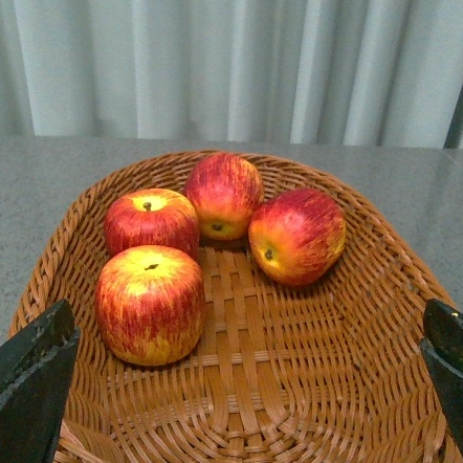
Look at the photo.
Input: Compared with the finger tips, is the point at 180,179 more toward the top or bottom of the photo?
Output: The point at 180,179 is nearer the top of the photo than the finger tips.
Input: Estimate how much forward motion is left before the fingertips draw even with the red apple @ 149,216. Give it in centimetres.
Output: Around 18.1 cm forward.
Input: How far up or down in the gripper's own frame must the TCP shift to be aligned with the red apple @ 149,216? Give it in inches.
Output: The gripper should go 3.1 in down.
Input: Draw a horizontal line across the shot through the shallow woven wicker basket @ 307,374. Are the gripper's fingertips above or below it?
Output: The gripper's fingertips appear above the shallow woven wicker basket @ 307,374 in the shot.
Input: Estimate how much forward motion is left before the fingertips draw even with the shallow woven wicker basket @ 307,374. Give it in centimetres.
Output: Around 9.6 cm forward.
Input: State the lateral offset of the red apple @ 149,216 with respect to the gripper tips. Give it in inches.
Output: It comes to 1.9 in left.
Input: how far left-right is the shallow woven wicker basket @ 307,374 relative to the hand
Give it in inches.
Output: Estimate: 2.1 in right.
